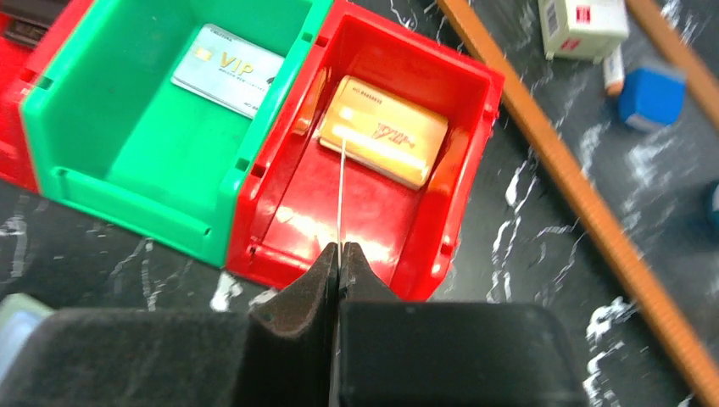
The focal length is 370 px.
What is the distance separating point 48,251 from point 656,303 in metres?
0.44

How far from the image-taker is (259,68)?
11.31 inches

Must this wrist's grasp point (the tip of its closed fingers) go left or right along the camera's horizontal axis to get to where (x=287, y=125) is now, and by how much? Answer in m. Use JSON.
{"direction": "left", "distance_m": 0.033}

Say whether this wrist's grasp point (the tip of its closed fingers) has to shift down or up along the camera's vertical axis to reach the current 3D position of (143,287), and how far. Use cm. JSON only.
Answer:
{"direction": "down", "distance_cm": 3.8}

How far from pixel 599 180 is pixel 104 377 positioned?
0.37 meters

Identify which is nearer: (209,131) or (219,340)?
(219,340)

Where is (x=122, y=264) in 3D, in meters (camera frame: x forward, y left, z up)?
(0.253, 0.165, -0.039)

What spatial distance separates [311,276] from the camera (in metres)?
0.10

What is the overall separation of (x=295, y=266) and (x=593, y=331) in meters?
0.24

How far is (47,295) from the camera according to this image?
0.796ft

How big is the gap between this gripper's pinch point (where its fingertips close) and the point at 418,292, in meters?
0.08

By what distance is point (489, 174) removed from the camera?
0.997 ft

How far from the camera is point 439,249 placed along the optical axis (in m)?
0.21

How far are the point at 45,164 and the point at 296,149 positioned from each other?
144 mm

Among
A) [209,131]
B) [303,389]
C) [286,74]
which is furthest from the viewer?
[209,131]

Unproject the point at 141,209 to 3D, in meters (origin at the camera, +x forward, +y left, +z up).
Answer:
(0.219, 0.131, -0.002)

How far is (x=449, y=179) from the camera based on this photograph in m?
0.23

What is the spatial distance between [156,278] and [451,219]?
20.3 cm

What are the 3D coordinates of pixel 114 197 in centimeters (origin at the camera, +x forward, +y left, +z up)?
(21.8, 14.7, 0.6)

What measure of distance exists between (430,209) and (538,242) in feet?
0.36

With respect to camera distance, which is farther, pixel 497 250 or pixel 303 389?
pixel 497 250

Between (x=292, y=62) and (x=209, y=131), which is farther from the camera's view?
(x=209, y=131)

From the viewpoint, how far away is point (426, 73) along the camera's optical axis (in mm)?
250

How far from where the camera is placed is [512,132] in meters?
0.31

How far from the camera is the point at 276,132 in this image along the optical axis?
0.673 feet

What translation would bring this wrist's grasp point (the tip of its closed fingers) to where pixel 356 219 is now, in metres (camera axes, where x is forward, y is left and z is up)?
(0.131, -0.005, 0.009)

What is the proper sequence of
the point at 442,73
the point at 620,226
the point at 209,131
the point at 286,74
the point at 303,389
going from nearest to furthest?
the point at 303,389 < the point at 286,74 < the point at 442,73 < the point at 209,131 < the point at 620,226
